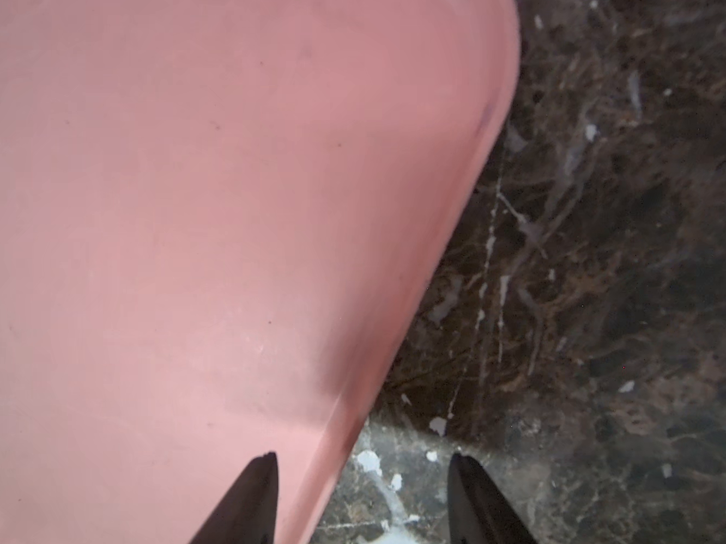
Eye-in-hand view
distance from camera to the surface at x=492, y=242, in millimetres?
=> About 108 mm
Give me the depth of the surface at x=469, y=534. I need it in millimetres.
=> About 73 mm
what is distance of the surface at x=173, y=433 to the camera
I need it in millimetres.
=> About 136 mm
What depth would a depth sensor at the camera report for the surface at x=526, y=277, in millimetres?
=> About 108 mm
